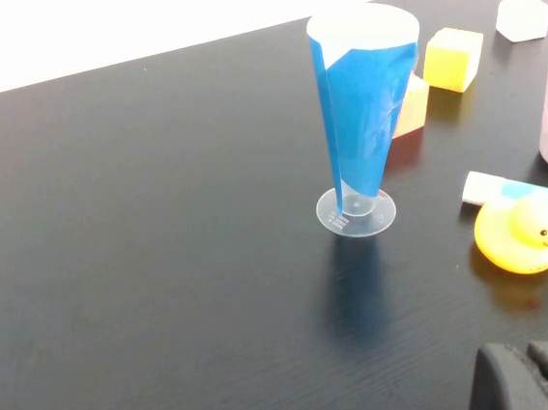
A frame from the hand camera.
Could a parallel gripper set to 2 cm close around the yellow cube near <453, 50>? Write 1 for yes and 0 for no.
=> 0
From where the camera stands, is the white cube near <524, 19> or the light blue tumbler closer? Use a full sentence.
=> Weighing the white cube near <524, 19> against the light blue tumbler for camera distance, the nearer is the light blue tumbler.
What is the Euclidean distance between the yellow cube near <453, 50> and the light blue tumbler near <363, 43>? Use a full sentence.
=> Taking depth into account, the yellow cube near <453, 50> and the light blue tumbler near <363, 43> are 20.9 cm apart.
